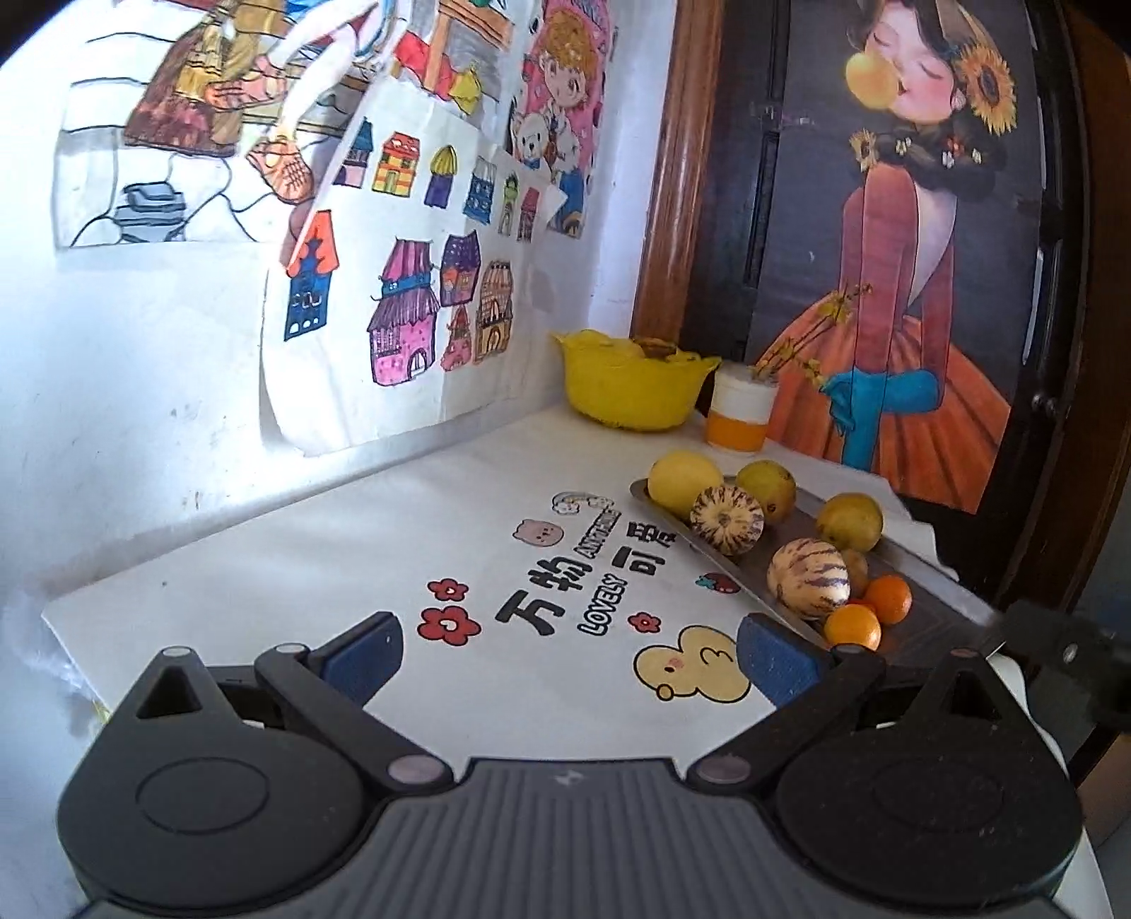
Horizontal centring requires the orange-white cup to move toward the left.
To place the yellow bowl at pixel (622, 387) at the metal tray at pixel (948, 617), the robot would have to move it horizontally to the right in the image.
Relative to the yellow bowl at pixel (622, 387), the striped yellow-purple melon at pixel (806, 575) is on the right in the image.
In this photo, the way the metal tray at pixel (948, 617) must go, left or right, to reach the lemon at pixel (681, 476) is left.
